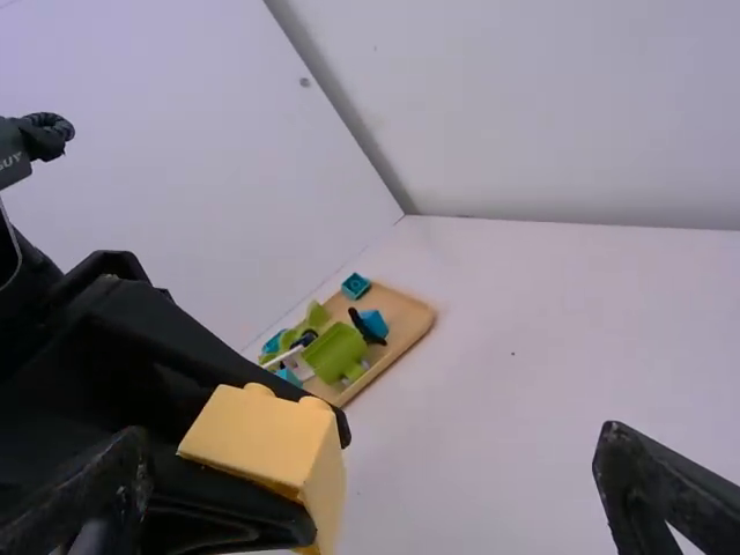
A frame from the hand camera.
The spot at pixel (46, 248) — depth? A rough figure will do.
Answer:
The camera is separated from the spot at pixel (46, 248) by 67 centimeters.
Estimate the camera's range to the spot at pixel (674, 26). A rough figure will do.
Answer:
The camera is separated from the spot at pixel (674, 26) by 32 centimeters.
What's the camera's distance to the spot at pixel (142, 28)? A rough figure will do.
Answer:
The depth at the spot at pixel (142, 28) is 67 centimeters.
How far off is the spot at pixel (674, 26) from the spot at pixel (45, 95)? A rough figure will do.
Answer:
The spot at pixel (674, 26) lies at a distance from the spot at pixel (45, 95) of about 75 centimeters.
